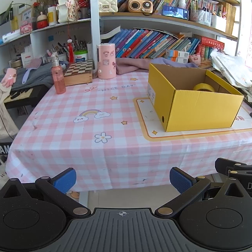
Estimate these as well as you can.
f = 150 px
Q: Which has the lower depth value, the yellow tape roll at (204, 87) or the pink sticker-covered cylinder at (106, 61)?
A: the yellow tape roll
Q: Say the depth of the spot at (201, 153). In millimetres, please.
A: approximately 344 mm
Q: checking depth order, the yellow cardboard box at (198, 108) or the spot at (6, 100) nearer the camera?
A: the yellow cardboard box at (198, 108)
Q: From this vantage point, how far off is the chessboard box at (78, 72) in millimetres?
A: approximately 585 mm
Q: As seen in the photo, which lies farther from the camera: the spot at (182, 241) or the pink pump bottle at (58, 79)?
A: the pink pump bottle at (58, 79)
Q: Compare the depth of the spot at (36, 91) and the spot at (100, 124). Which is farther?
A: the spot at (36, 91)
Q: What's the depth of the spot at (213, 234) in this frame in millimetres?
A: approximately 37 mm
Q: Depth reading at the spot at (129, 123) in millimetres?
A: approximately 382 mm
